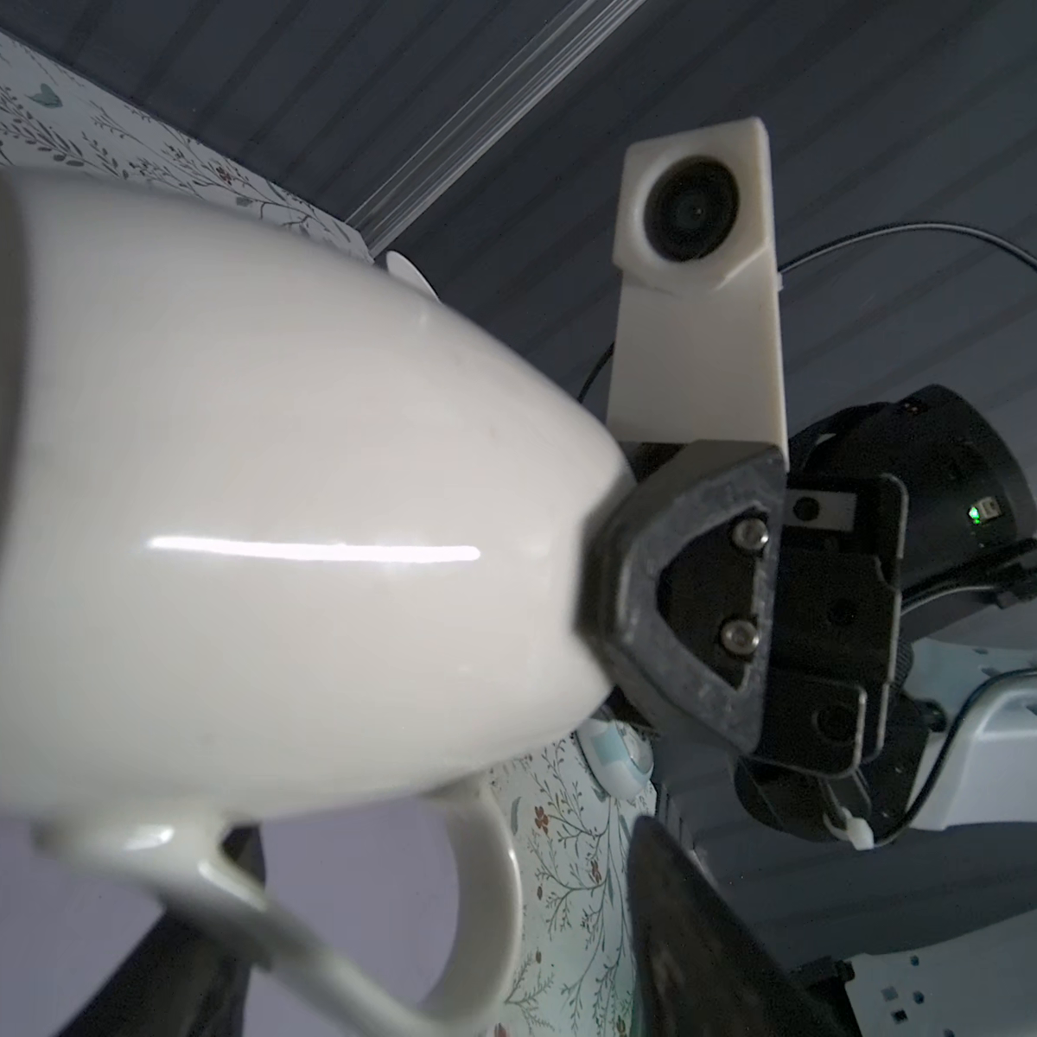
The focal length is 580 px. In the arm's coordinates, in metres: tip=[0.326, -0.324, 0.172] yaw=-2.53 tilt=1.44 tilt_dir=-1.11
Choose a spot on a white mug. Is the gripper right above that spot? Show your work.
White mug: at (222, 502)
Where the gripper would land: below the image
Offset right in the image ≈ -0.064 m
Offset up in the image ≈ -0.004 m
Image right, in the arm's axes = (cos(yaw), sin(yaw)) = (cos(-2.53), sin(-2.53)) = (-0.819, -0.574)
Image up, in the arm's axes = (-sin(yaw), cos(yaw)) = (0.574, -0.819)
Move = offset right * image right + offset up * image up = -0.064 * (-0.819, -0.574) + (-0.004) * (0.574, -0.819) = (0.050, 0.040) m
Goal = tip + move = (0.326, -0.324) + (0.050, 0.040) = (0.376, -0.284) m
Distance to move = sqrt(0.050^2 + 0.040^2) = 0.064 m
Lined up (within 0.02 m)? 0.064 >= 0.02, so no
